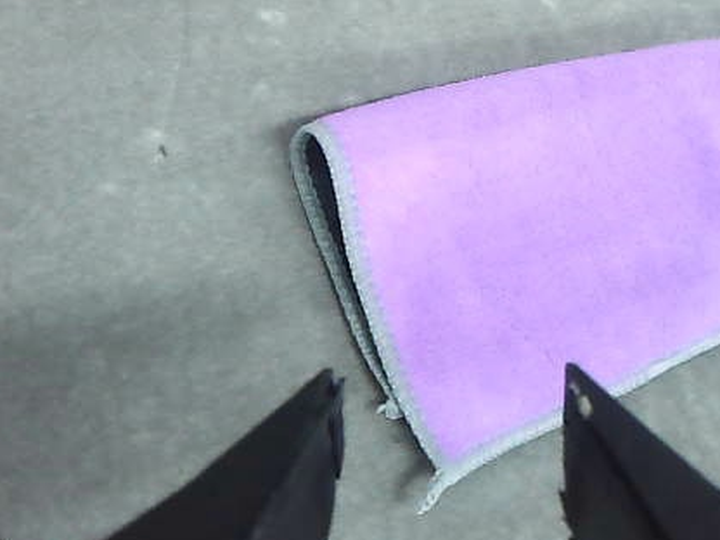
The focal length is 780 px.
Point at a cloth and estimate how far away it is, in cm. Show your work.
Pixel: (618, 213)
Endpoints: (513, 71), (646, 379)
Span in pixels = sqrt((646 - 513)^2 + (379 - 71)^2) = 335 px
True span: about 13.2 cm
Distance = focal length * true span / span in pixels = 780 * 13.2 / 335 = 30.7 cm
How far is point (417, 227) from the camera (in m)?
0.270
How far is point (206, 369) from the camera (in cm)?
24.6
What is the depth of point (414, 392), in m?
0.257
